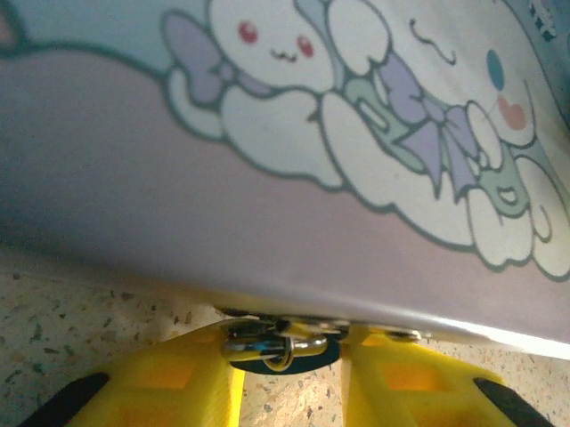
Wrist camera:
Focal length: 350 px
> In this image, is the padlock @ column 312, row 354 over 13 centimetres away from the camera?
Nope.
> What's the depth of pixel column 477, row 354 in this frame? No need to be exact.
16 centimetres.
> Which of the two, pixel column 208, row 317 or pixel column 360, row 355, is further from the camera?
Pixel column 208, row 317.
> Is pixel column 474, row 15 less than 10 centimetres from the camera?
Yep.
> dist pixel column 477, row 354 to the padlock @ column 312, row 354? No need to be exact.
13 centimetres.
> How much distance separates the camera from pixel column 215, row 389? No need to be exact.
6 centimetres.
